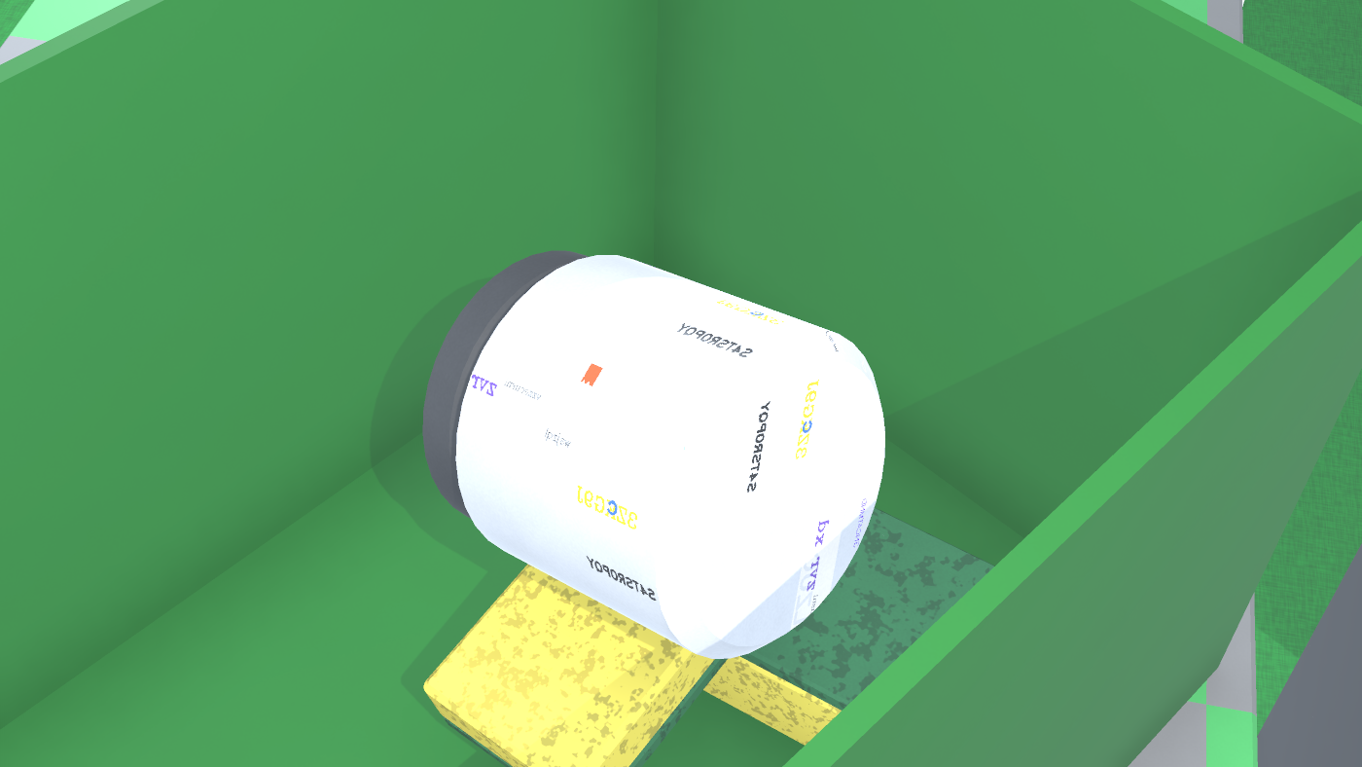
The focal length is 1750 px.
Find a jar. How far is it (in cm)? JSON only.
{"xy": [658, 445], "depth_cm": 41.7}
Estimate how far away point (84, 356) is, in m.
0.477
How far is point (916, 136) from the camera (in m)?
0.524
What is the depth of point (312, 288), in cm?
53.2
